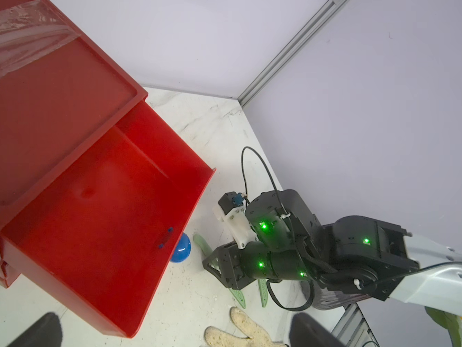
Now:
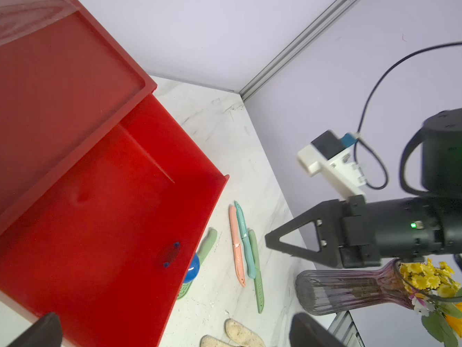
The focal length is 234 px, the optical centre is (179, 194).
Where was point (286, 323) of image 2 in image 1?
[289, 320]
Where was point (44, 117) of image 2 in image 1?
[53, 122]
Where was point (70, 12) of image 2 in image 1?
[73, 38]
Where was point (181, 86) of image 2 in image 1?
[179, 96]
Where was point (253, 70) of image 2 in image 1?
[249, 76]
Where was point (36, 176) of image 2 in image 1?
[47, 167]
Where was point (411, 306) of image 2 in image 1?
hidden
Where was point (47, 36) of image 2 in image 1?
[55, 58]
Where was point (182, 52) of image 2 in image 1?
[179, 64]
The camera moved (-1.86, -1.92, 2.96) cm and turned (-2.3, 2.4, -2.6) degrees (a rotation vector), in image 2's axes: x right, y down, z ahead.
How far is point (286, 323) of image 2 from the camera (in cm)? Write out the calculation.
In image 1: (289, 320)
Lens distortion: small, but non-square pixels can throw off triangulation
Depth by eye ≈ 53.6 cm
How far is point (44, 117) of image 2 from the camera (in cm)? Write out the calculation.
In image 1: (53, 122)
Lens distortion: small, but non-square pixels can throw off triangulation
Depth by eye ≈ 14.2 cm
